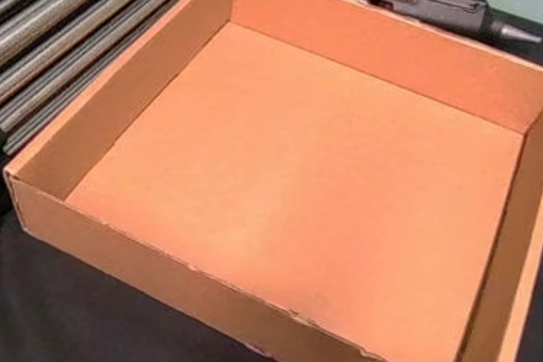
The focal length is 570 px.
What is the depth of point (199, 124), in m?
0.30
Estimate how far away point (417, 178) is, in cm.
29.2
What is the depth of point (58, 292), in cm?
24.1
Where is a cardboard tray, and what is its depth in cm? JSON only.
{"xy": [323, 172], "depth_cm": 29.0}
